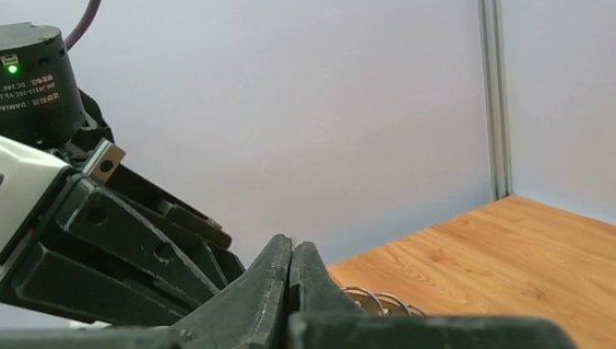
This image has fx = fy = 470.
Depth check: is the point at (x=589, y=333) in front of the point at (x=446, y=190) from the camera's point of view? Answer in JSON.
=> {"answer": true}
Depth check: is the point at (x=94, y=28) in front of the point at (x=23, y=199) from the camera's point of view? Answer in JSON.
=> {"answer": false}
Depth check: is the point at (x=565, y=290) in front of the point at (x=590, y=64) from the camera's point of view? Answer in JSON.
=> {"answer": true}
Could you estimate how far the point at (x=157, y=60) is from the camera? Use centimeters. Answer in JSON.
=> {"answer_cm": 72.7}
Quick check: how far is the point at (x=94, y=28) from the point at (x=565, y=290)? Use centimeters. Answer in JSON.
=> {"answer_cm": 75.8}
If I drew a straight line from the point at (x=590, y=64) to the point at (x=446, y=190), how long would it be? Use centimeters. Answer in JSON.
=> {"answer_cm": 34.5}
